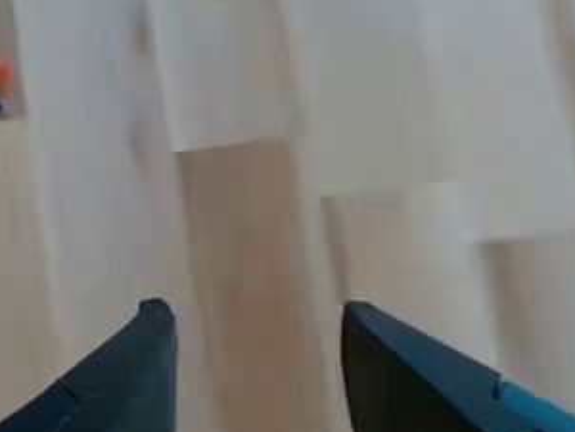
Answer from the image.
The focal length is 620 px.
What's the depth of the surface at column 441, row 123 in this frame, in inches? 8 in
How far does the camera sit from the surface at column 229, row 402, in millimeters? 188 mm
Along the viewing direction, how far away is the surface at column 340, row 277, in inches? 8 in
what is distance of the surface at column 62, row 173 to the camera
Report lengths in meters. 0.19 m
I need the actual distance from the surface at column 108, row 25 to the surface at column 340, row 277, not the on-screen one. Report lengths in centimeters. 11 cm
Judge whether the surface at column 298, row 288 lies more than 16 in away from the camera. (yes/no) no
